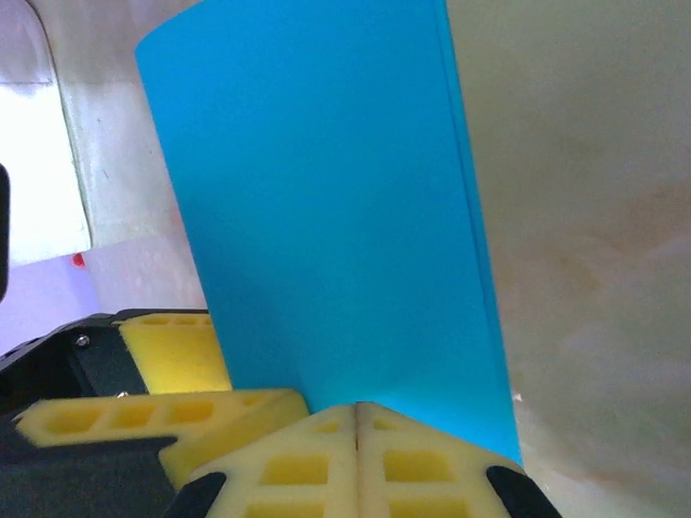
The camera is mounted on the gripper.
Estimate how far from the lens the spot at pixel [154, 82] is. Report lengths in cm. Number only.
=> 10.7
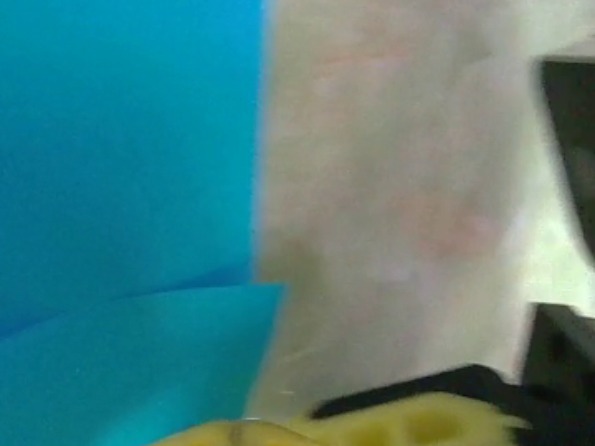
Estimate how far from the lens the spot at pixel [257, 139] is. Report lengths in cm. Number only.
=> 11.2
